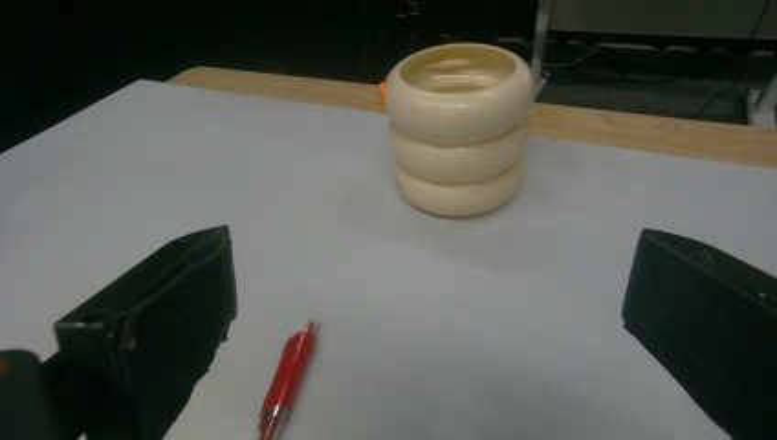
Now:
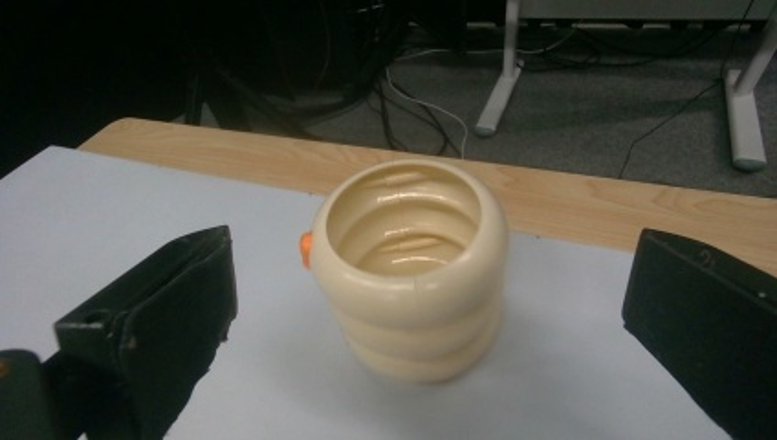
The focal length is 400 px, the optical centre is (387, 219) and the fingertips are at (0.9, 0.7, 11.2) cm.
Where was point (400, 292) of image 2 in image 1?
[453, 109]
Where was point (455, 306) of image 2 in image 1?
[491, 126]
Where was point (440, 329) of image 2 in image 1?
[479, 146]
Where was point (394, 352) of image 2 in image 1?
[440, 177]
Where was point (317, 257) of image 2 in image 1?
[392, 92]
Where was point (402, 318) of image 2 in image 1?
[452, 131]
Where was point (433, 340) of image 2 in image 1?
[472, 157]
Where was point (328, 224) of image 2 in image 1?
[400, 75]
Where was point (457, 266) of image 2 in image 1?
[489, 97]
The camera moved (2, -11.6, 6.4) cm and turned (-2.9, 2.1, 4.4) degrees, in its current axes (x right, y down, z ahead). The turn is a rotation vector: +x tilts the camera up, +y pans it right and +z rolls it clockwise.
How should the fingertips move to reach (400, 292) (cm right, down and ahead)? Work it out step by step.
Match in image 1: (453, 109)
Lens distortion: small
Corrected for the turn = (453, 109) rotated by (2.9, -2.1, -4.4) degrees = (429, 83)
Shift in y = 83 - 292 = -209 px
Pixels from centre = 83 - 219 = -136 px
Depth = (focal length × move down - pixels from centre × move ahead) / shift = (400 × (-11.6) - (-136) × 6.4) / (-209) = (-4640 - (-870.4)) / (-209) = -3769.6 / (-209) = 18.0 cm
Right of the camera = (x - centre x) × depth / focal length = (400 - 387) × 18.0 / 400 = 0.6 cm
Down from the camera = (y - centre y) × depth / focal length = (292 - 219) × 18.0 / 400 = 3.3 cm
From the fingertips = (right, down, depth) - fingertips = (0.6, 3.3, 18.0) - (0.9, 0.7, 11.2) = (-0.3, 2.6, 6.8) cm
If I closed now, would that point be between the fingertips? no
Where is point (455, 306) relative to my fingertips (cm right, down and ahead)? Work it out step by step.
Match in image 1: (491, 126)
Lens distortion: small
Corrected for the turn = (491, 126) rotated by (2.9, -2.1, -4.4) degrees = (469, 98)
Shift in y = 98 - 306 = -208 px
Pixels from centre = 98 - 219 = -121 px
Depth = (focal length × move down - pixels from centre × move ahead) / shift = (400 × (-11.6) - (-121) × 6.4) / (-208) = (-4640 - (-774.4)) / (-208) = -3865.6 / (-208) = 18.6 cm
Right of the camera = (x - centre x) × depth / focal length = (455 - 387) × 18.6 / 400 = 3.2 cm
Down from the camera = (y - centre y) × depth / focal length = (306 - 219) × 18.6 / 400 = 4.0 cm
From the fingertips = (right, down, depth) - fingertips = (3.2, 4.0, 18.6) - (0.9, 0.7, 11.2) = (2.3, 3.3, 7.4) cm
If I closed now, would that point be between the fingertips? no
